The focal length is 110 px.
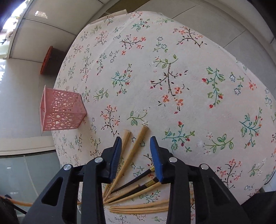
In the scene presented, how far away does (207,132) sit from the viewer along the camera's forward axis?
0.110 m

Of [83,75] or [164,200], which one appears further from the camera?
[83,75]

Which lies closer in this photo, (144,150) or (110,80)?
(144,150)

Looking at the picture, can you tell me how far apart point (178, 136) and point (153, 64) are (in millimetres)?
110

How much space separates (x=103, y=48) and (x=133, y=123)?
18.5 centimetres

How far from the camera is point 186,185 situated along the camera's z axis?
0.161ft

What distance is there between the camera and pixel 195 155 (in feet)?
0.381

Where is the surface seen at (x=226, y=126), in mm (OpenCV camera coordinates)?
(112, 16, 97)

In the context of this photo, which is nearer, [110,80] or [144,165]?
[144,165]

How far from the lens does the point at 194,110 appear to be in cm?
11.9

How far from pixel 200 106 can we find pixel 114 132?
0.141 m

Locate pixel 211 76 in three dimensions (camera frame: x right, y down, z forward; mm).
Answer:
(96, -48, 105)

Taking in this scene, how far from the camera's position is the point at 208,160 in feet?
0.348

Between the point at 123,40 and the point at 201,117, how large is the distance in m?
0.194

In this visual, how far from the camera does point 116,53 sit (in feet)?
0.603

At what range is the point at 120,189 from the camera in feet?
0.583

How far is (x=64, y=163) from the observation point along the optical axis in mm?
328
